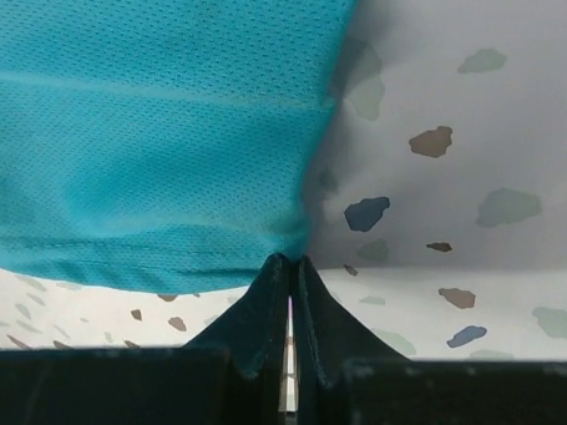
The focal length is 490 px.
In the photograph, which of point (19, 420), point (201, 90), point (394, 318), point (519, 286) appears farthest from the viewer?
point (394, 318)

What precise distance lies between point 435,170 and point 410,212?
16mm

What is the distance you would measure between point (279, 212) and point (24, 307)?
0.191 meters

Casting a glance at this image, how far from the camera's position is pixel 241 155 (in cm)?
12.0

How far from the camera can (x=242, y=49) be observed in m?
0.099

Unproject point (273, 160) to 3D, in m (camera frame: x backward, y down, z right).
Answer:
(-0.118, -0.013, -0.002)

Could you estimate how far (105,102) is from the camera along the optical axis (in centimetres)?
12.4

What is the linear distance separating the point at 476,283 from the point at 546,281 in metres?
0.018

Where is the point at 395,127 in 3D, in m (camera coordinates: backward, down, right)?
(-0.108, -0.019, 0.025)

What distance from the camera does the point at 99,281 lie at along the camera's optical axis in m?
0.171

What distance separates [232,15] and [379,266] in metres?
0.081

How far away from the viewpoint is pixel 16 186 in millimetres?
155

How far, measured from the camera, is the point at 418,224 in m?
0.126

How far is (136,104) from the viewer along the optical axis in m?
0.120

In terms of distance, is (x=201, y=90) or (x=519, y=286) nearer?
(x=201, y=90)

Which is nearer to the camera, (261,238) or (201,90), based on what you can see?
(201,90)

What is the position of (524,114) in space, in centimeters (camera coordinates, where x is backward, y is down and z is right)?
(-9.6, -2.0, 4.8)

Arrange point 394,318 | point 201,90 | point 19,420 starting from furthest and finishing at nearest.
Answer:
point 394,318
point 201,90
point 19,420

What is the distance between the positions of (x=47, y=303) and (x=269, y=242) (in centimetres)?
15.4

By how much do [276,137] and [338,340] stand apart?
0.168 ft

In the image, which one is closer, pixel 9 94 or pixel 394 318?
pixel 9 94

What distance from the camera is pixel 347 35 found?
0.315 ft

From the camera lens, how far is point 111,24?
105 mm
